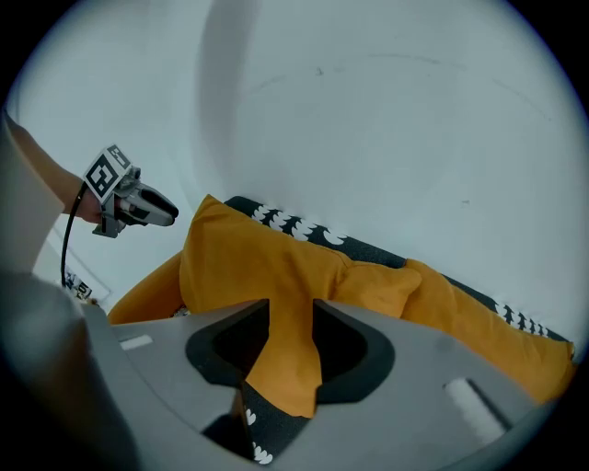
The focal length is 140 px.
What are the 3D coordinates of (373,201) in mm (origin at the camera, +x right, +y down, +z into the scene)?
(126, -53, 204)

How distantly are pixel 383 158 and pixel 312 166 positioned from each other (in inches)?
4.77

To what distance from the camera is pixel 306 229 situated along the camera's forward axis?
0.954 feet

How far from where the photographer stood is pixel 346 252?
0.24 meters

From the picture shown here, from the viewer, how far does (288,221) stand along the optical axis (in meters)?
0.32

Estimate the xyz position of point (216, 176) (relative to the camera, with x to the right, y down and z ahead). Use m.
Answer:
(-0.295, -0.221, 0.461)

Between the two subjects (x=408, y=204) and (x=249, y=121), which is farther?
(x=249, y=121)

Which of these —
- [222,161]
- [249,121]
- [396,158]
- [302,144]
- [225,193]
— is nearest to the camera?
[396,158]

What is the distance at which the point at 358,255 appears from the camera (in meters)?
0.23

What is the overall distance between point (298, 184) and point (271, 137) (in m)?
0.12

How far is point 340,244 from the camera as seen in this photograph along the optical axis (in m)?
0.25

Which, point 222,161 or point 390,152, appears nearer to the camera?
point 390,152

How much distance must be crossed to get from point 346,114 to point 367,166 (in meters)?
0.08

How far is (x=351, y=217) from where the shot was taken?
0.24 meters

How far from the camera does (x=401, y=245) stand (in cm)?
20.3

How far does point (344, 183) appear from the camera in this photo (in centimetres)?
21.9

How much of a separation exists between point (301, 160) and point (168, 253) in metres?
1.14

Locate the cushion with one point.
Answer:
[248, 258]
